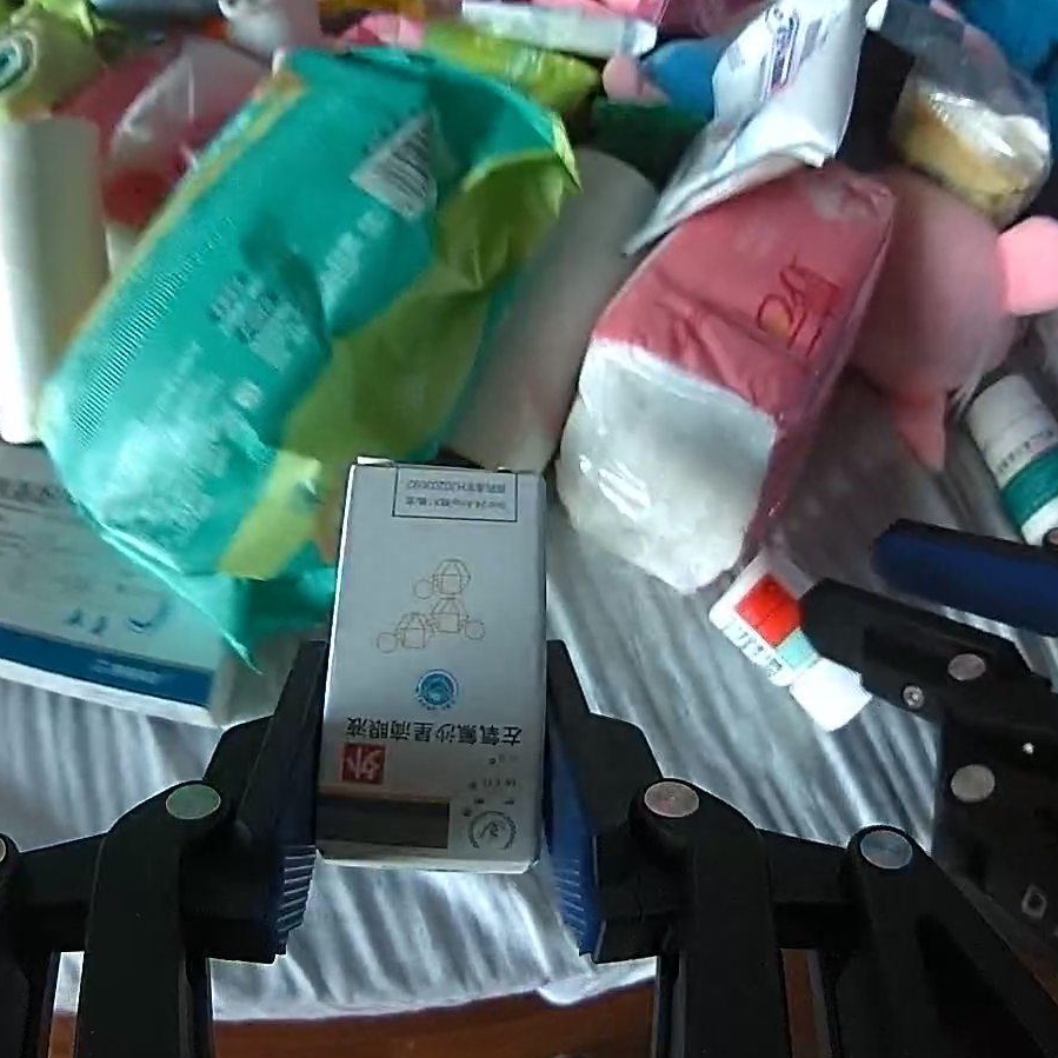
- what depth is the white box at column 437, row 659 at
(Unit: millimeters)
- About 103 mm.
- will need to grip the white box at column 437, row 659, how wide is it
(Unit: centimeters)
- About 3.2 cm.
